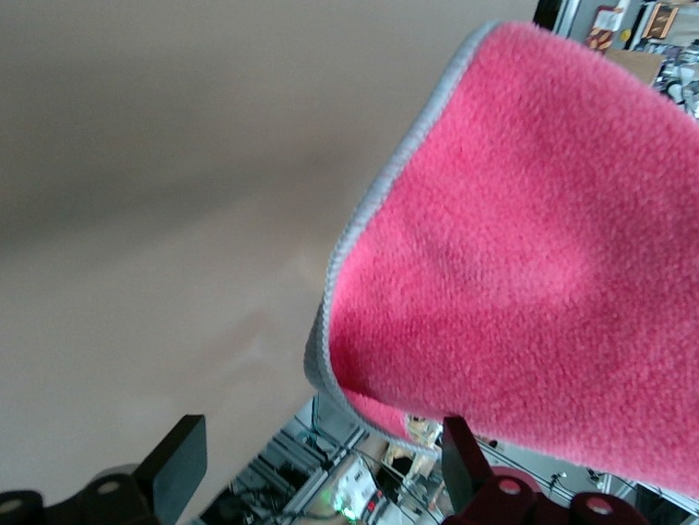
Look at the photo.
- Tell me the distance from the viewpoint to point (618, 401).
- 136 millimetres
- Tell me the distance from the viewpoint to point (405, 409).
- 164 millimetres
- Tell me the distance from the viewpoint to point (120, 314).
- 476 millimetres
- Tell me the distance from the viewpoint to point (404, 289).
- 158 millimetres
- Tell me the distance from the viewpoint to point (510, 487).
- 105 millimetres
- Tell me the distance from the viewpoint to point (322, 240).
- 774 millimetres
